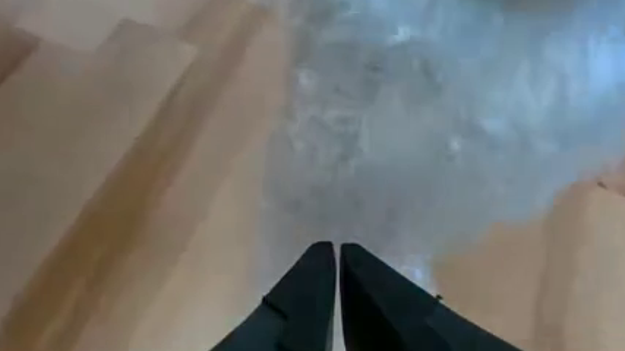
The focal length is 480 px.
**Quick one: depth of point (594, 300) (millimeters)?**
193 millimeters

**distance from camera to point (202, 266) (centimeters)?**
17.8 centimeters

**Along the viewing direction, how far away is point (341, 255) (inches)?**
3.8 inches

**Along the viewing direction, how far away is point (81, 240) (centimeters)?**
17.7 centimeters

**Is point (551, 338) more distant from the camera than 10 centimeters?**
yep

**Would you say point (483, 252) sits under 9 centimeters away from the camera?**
nope

